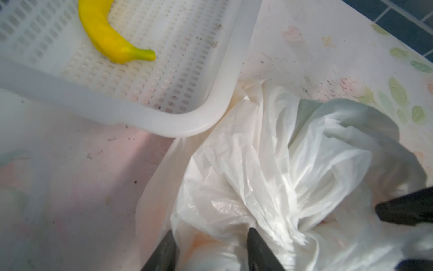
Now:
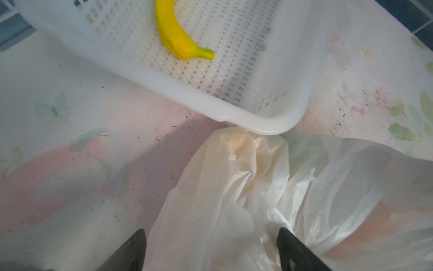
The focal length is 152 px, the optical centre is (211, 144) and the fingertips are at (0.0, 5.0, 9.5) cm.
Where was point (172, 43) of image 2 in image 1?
[100, 45]
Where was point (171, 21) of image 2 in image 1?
[97, 21]
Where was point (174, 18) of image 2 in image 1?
[103, 18]
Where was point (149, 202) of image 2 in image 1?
[76, 236]
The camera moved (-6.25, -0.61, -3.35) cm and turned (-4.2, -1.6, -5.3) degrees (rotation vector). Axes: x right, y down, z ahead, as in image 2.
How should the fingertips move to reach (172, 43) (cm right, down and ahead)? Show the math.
In image 1: (100, 45)
Lens distortion: small
With the camera's turn undone = (100, 45) rotated by (4.2, 1.6, 5.3) degrees = (111, 20)
Shift in x = 111 - 172 = -61 px
Pixels from centre = 111 - 211 = -100 px
Depth = (focal length × move right - pixels from centre × move ahead) / shift = (152 × (-6.25) - (-100) × (-3.35)) / (-61) = (-950 - 335) / (-61) = -1285 / (-61) = 21.1 cm
Right of the camera ≈ -5.5 cm
Down from the camera ≈ -13.2 cm
From the fingertips = (right, down, depth) - fingertips = (-5.5, -13.2, 21.1) - (0.0, 5.0, 9.5) = (-5.5, -18.2, 11.6) cm
Between the fingers? no
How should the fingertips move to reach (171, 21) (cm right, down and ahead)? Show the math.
In image 1: (97, 21)
Lens distortion: small
With the camera's turn undone = (97, 21) rotated by (4.2, 1.6, 5.3) degrees = (109, -6)
Shift in x = 109 - 171 = -62 px
Pixels from centre = 109 - 211 = -102 px
Depth = (focal length × move right - pixels from centre × move ahead) / shift = (152 × (-6.25) - (-102) × (-3.35)) / (-62) = (-950 - 341.7) / (-62) = -1291.7 / (-62) = 20.8 cm
Right of the camera ≈ -5.5 cm
Down from the camera ≈ -15.9 cm
From the fingertips = (right, down, depth) - fingertips = (-5.5, -15.9, 20.8) - (0.0, 5.0, 9.5) = (-5.5, -20.9, 11.3) cm
Between the fingers? no
